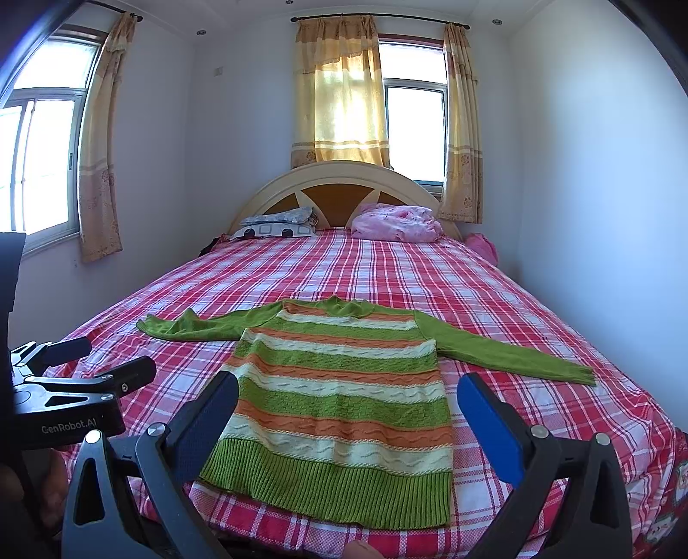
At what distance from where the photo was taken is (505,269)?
2.081 meters

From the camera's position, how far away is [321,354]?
1.597 ft

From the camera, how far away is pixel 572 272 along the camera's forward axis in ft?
4.132

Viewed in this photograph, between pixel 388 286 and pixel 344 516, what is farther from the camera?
pixel 388 286

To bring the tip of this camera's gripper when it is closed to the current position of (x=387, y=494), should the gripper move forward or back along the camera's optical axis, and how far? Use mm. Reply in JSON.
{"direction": "forward", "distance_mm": 106}

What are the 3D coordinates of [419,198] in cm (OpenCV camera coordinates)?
(54.2, -71.9, 184.0)

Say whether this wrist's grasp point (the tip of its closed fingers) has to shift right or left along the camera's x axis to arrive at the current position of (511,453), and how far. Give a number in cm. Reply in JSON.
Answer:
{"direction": "right", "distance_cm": 5.3}

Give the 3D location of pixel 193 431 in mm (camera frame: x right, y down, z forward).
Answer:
(-53, 47, 71)

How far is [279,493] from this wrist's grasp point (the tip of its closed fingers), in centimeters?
22.9

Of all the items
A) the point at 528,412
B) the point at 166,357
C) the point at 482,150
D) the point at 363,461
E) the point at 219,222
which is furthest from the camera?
the point at 219,222

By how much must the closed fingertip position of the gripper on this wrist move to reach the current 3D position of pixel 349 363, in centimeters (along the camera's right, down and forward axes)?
(0.3, 8.4, 33.1)

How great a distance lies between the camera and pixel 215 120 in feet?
5.734

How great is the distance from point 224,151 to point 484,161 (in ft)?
7.189

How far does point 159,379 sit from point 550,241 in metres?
2.232

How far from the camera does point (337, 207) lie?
1.946 m

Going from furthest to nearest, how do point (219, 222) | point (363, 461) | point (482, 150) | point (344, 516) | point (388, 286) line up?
1. point (219, 222)
2. point (482, 150)
3. point (388, 286)
4. point (363, 461)
5. point (344, 516)

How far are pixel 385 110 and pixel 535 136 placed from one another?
1.249m

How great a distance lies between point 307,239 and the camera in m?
1.627

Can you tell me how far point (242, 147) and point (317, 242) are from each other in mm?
1212

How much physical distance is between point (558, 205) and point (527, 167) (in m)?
0.556

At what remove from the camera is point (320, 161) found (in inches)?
72.12

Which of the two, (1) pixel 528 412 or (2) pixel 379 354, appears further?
(2) pixel 379 354

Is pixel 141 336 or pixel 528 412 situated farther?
pixel 141 336

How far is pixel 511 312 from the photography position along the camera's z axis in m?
0.659

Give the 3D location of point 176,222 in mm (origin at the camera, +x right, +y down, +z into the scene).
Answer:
(-1473, -624, 1888)

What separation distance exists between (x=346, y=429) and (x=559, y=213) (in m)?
1.957

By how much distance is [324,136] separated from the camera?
1.761 m
